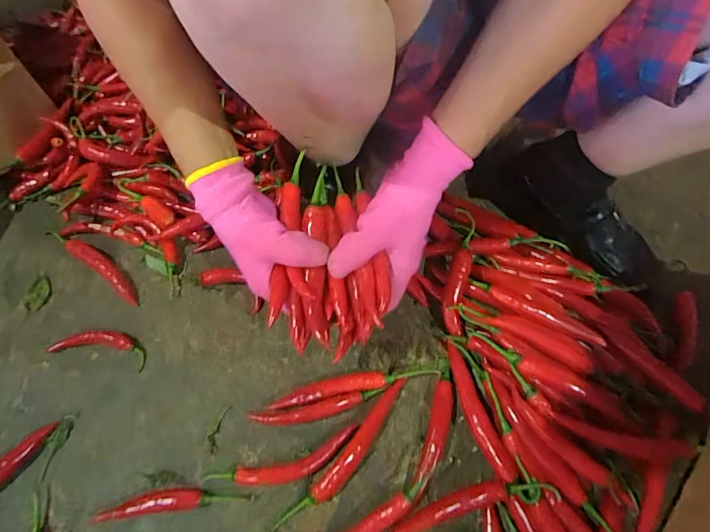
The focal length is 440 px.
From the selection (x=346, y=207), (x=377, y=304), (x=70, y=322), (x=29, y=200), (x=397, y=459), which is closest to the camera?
(x=377, y=304)

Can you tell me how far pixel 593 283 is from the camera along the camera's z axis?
492 mm

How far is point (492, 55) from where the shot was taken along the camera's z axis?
0.32m

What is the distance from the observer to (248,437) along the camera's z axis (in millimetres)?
455

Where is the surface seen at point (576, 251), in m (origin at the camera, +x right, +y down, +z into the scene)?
(0.268, -0.017, 0.537)

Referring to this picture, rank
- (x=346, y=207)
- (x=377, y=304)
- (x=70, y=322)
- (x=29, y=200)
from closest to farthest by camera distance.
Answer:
(x=377, y=304)
(x=346, y=207)
(x=70, y=322)
(x=29, y=200)

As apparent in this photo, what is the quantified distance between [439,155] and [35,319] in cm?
49.5

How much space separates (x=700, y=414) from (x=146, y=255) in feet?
2.10

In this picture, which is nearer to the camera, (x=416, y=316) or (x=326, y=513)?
(x=326, y=513)

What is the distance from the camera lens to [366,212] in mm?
365

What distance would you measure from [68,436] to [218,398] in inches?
6.18

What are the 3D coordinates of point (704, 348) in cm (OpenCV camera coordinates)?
(39.3, 9.4, 50.2)

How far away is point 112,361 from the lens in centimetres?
48.1

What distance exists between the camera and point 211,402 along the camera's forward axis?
0.47 meters

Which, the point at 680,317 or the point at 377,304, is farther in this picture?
the point at 680,317

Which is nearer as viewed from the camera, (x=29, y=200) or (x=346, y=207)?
(x=346, y=207)

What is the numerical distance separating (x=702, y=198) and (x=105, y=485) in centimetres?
82.9

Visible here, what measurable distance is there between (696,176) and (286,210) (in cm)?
61.2

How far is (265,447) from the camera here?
1.485ft

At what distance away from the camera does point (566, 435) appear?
1.381ft

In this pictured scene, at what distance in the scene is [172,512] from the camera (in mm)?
423

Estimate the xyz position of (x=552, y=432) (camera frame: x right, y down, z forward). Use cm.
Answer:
(18.7, 15.9, 42.0)

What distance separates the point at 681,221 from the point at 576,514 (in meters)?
0.42
